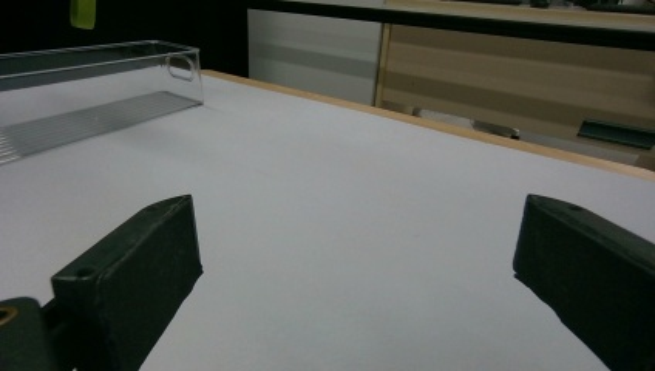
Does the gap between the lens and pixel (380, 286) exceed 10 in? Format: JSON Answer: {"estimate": false}
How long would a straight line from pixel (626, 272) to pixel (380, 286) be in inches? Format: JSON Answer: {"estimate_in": 5.8}
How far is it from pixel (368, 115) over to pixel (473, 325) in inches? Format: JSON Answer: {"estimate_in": 13.1}
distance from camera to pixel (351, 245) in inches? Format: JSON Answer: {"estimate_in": 9.2}
